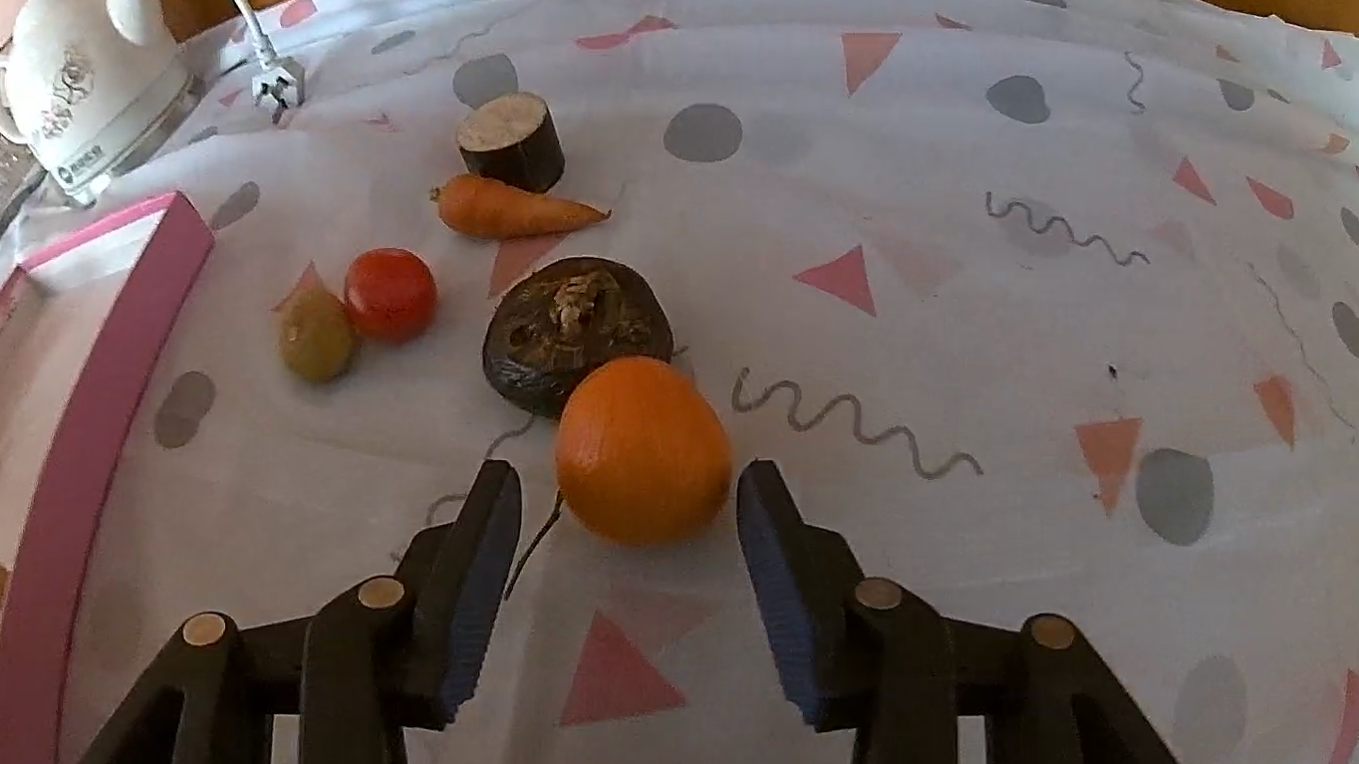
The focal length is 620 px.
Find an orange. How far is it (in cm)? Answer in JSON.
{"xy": [643, 450], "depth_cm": 11.5}
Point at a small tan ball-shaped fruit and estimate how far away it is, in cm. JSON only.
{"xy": [317, 342], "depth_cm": 16.7}
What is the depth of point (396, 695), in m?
0.060
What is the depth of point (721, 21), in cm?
28.6
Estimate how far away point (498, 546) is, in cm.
10.0
